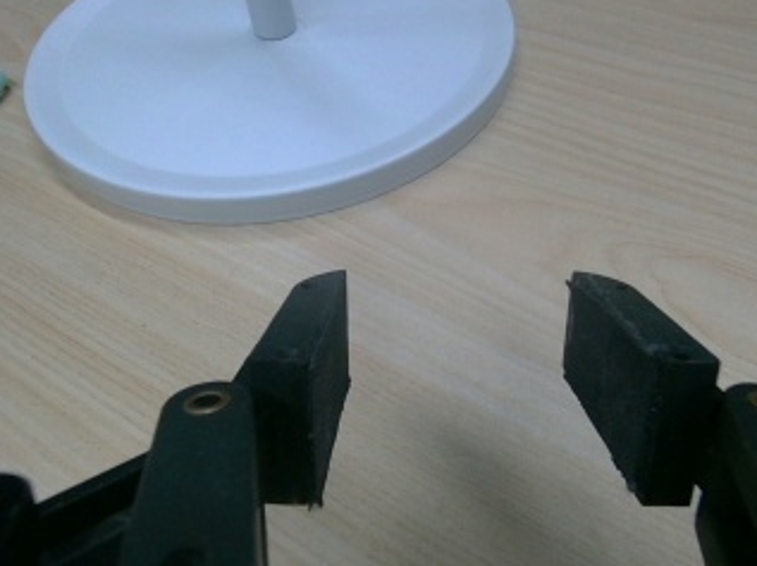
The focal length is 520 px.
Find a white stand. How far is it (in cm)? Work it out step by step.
Pixel: (220, 125)
Endpoints: (27, 108), (495, 108)
Size in pixels = 495 - 27 = 468 px
True size ≈ 18.2 cm
Depth = focal length · true size / size in pixels = 520 · 18.2 / 468 = 20.2 cm
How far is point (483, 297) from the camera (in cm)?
15.9
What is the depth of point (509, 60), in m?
0.208
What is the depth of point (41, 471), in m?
0.133
